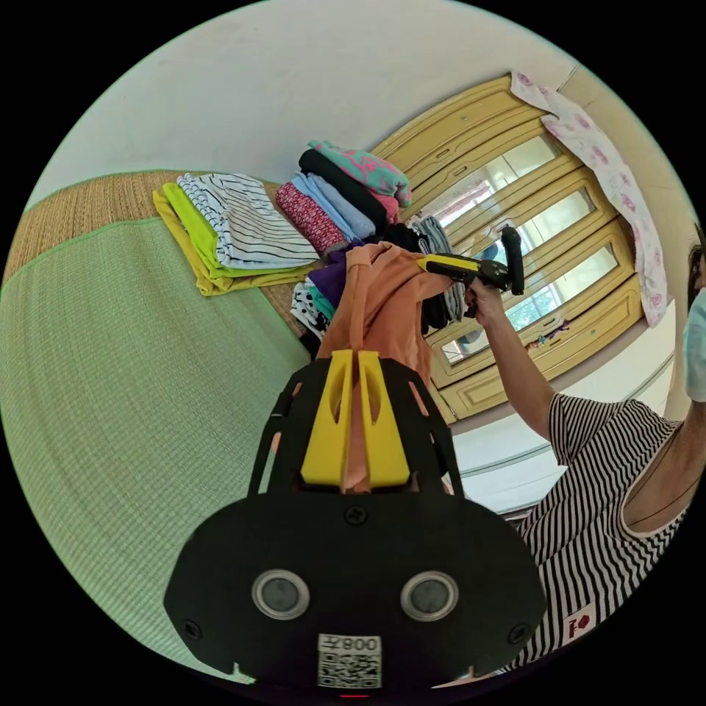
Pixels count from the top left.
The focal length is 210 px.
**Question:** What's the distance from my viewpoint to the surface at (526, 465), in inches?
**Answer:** I'd estimate 56.0 in.

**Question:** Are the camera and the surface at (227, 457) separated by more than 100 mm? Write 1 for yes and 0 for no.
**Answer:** 1

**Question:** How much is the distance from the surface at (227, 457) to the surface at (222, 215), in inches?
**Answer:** Around 17.8 in.

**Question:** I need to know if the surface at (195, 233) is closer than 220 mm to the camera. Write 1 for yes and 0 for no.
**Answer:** 0

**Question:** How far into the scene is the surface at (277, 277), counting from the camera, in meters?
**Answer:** That's 0.501 m.

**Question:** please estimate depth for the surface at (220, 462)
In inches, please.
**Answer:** 10.1 in or so.

